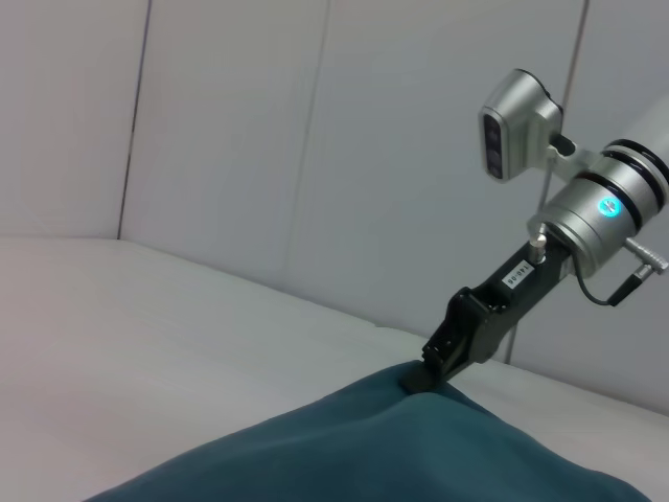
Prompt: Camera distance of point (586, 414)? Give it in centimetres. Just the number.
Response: 65.2

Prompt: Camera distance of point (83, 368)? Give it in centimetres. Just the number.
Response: 52.3

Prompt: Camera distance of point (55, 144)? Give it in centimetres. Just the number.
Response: 106.2

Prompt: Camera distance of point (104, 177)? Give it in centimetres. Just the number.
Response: 115.4

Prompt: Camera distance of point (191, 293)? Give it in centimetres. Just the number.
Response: 87.5

